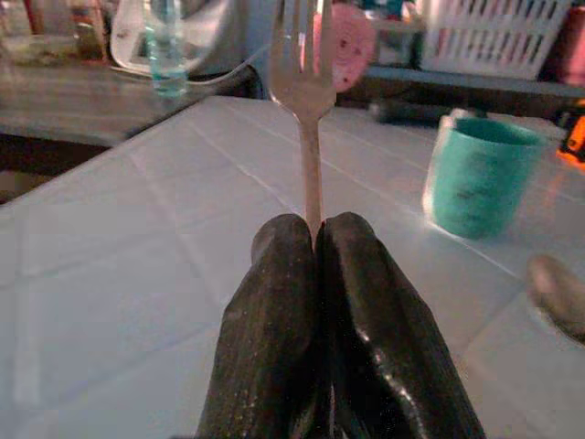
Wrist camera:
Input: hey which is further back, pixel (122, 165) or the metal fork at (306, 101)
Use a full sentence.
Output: Seen from the camera, of pixel (122, 165) and the metal fork at (306, 101) the further one is pixel (122, 165).
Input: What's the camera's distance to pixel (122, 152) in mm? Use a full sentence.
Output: Seen from the camera, pixel (122, 152) lies at a depth of 458 millimetres.
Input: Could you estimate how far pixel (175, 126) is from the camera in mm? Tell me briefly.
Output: The depth of pixel (175, 126) is 563 millimetres.
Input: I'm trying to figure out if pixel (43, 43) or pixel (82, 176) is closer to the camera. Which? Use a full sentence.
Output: Comparing how far pixel (43, 43) and pixel (82, 176) are from the camera, the nearer is pixel (82, 176).
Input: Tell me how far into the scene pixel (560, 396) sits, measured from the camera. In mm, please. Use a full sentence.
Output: The estimated depth of pixel (560, 396) from the camera is 188 millimetres.
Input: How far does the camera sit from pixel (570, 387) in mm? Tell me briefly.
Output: The range from the camera to pixel (570, 387) is 193 millimetres.
